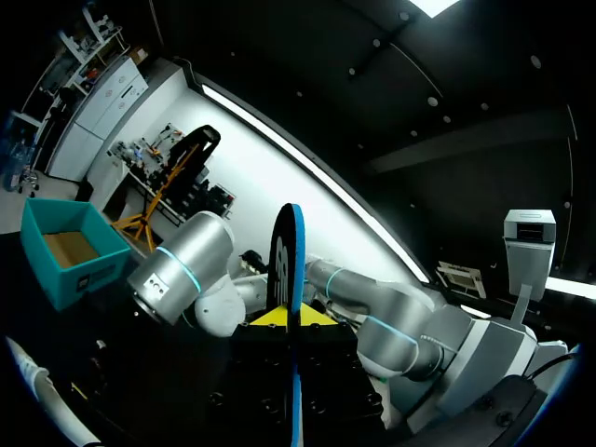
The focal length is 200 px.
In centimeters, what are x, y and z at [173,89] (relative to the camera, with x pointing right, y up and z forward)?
(-216.5, 244.5, 230.7)

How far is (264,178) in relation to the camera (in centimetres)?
308.6

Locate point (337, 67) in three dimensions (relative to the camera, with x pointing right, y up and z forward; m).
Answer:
(0.486, 1.909, 1.718)

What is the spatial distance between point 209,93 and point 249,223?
2.32m

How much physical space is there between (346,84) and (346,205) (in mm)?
2174

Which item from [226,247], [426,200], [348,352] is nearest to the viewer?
[348,352]

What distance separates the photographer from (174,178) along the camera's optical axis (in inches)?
81.76

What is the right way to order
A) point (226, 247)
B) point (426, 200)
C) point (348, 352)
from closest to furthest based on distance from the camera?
point (348, 352)
point (226, 247)
point (426, 200)

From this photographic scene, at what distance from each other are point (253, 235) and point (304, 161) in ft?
4.62

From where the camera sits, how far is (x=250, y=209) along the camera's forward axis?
9.896 ft

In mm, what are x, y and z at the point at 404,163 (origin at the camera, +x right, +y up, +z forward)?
(1404, 847, 2187)

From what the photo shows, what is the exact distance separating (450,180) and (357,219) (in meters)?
1.93

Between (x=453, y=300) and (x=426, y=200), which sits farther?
(x=453, y=300)

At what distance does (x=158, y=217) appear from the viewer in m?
2.60

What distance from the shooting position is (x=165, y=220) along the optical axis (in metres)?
2.63

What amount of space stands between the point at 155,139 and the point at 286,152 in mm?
2377

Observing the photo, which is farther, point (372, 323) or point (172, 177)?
point (172, 177)

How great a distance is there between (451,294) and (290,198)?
3.99 metres

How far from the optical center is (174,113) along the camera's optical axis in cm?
255.7

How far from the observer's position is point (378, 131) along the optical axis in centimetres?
235.3

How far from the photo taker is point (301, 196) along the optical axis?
10.798ft

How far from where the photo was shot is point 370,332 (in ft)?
0.99

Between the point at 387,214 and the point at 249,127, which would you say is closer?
the point at 249,127
